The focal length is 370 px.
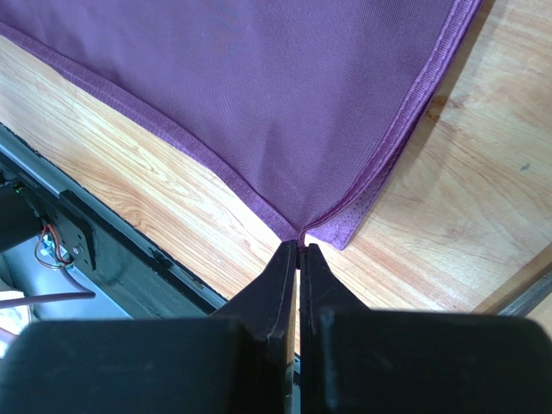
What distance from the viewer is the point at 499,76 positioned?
11.2cm

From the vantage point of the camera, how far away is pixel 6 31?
284 mm

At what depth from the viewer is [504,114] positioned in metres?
0.117

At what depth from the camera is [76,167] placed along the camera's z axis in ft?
1.115

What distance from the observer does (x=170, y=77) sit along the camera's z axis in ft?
0.676

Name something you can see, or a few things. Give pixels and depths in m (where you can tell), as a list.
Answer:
- napkin (298, 240)
- cloth (279, 77): 0.162 m

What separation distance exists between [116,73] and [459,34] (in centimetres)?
19.7

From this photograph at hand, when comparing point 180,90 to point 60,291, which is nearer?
point 180,90

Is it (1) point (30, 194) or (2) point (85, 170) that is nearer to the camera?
(2) point (85, 170)

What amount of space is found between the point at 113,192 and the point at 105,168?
0.074 feet

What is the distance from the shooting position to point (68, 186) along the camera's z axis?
39.1cm

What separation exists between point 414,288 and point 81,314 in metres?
0.565

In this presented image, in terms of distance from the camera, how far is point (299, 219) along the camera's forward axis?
193mm

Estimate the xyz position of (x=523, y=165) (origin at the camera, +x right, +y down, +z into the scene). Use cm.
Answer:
(8.4, -1.4, 12.0)

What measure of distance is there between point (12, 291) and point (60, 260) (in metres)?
0.382

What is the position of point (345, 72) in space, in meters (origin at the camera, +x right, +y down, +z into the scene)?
(0.027, -0.052, 0.141)

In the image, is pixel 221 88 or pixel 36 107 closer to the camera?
pixel 221 88

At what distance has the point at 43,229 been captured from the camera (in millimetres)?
426
